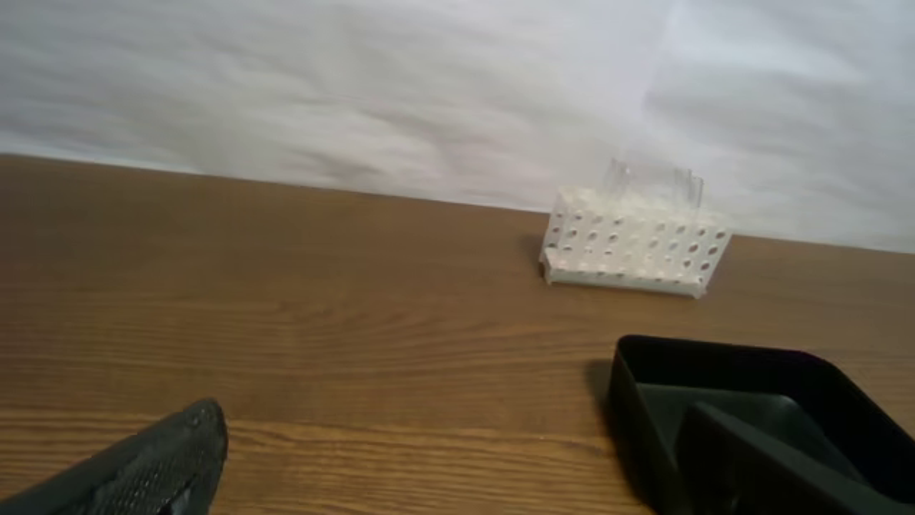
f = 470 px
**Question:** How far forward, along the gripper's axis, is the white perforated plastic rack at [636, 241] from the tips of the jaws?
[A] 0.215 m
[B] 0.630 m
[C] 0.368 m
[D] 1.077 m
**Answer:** [C] 0.368 m

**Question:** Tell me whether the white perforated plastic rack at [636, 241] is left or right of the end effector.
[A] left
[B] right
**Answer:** [B] right

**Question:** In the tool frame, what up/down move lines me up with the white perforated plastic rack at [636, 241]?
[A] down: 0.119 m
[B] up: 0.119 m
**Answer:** [A] down: 0.119 m

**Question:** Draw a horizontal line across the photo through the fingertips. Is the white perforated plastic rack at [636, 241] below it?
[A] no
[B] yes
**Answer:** [A] no

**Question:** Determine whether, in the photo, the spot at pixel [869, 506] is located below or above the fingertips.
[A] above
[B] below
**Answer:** [B] below

